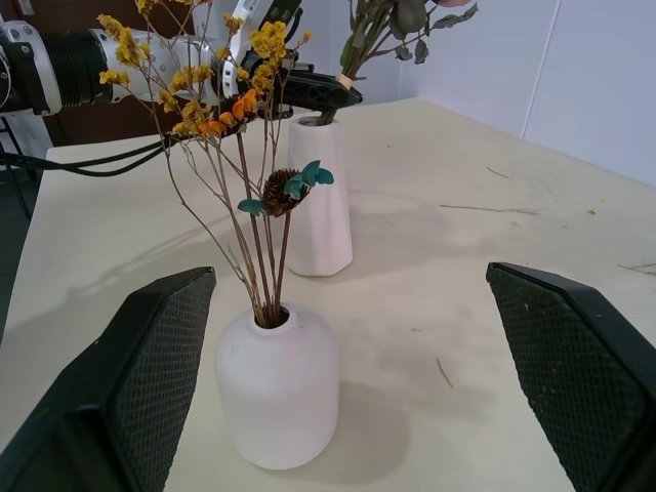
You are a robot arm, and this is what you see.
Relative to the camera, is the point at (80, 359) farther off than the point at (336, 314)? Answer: No
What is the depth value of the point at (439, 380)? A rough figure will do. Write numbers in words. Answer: Twelve inches
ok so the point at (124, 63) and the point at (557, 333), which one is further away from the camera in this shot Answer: The point at (124, 63)
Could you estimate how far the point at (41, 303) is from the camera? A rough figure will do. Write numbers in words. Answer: Fifteen inches
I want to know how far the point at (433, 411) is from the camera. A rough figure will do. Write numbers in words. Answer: Eleven inches
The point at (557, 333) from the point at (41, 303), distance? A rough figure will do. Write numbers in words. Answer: Seventeen inches
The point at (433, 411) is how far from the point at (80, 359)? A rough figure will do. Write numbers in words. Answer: Eleven inches
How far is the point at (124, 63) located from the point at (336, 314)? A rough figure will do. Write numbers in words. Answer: Ten inches
